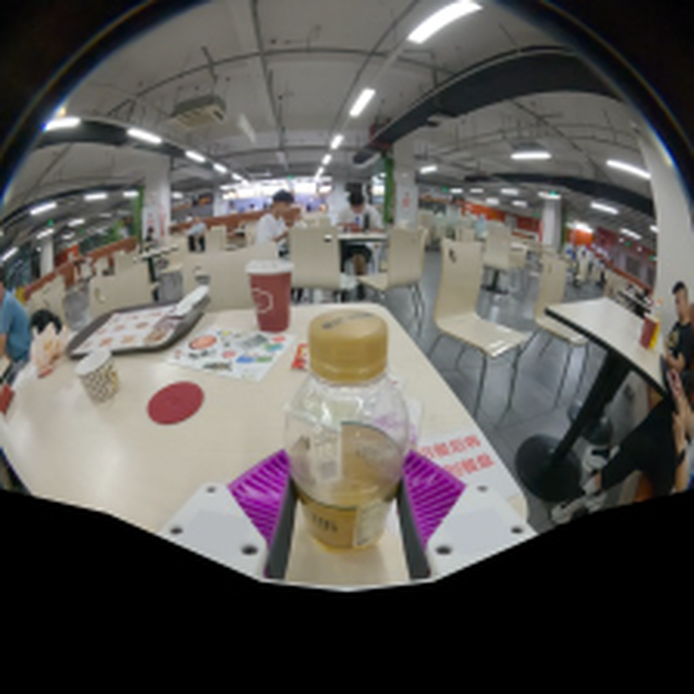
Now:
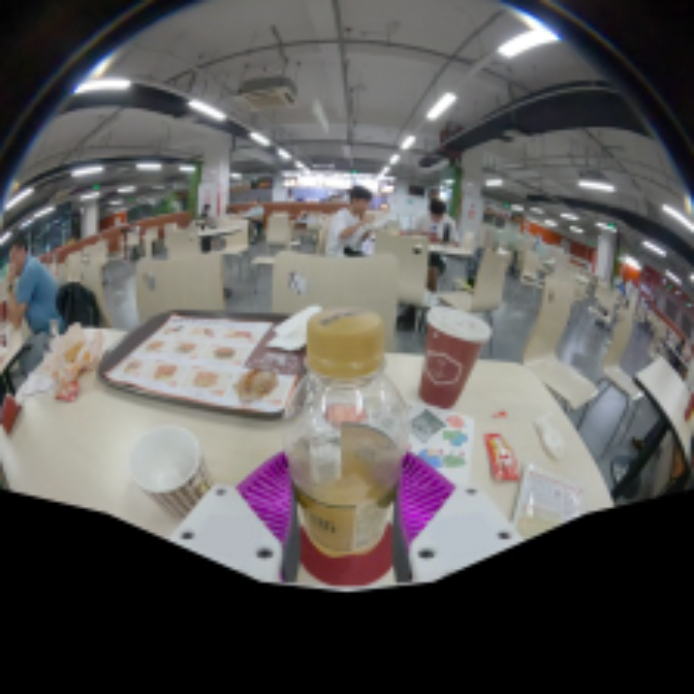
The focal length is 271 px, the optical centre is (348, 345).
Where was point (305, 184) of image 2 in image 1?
[244, 195]
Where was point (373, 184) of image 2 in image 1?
[310, 186]
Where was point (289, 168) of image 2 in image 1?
[227, 182]
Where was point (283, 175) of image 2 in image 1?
[222, 188]
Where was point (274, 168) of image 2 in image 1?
[212, 184]
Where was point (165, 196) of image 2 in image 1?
[112, 224]
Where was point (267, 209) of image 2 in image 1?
[208, 224]
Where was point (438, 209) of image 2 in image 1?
[357, 200]
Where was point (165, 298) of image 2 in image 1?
[111, 306]
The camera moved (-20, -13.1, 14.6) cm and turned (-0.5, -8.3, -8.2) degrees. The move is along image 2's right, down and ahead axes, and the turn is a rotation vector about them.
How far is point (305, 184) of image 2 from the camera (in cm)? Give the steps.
Same point in image 1: (244, 195)
Lens distortion: too large to triangulate
Estimated depth: about 653.2 cm
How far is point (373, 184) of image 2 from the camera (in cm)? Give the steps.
Same point in image 1: (310, 186)
Lens distortion: too large to triangulate
Estimated depth: about 668.4 cm
